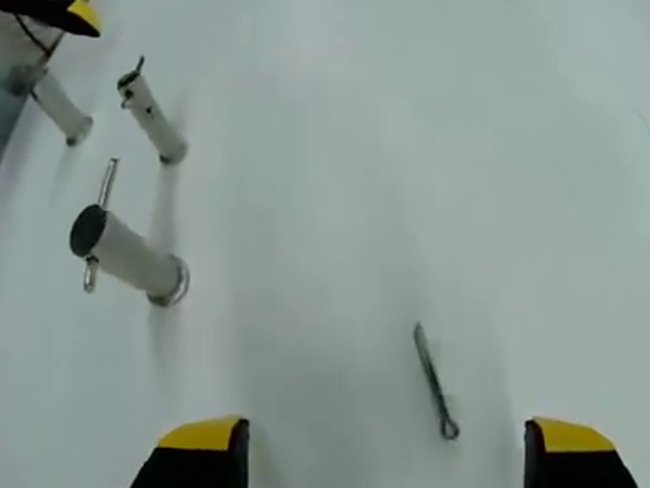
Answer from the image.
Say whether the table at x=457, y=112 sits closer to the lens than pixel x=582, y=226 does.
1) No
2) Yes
1) No
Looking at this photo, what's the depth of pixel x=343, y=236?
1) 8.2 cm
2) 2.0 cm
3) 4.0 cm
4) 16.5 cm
4) 16.5 cm
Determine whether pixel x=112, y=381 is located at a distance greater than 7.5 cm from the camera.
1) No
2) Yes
2) Yes
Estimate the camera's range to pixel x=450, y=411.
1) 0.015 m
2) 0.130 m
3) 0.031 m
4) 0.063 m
2) 0.130 m
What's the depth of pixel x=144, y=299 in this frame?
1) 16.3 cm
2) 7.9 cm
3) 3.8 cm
1) 16.3 cm
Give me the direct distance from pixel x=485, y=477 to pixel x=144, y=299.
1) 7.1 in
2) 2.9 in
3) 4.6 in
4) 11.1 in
1) 7.1 in
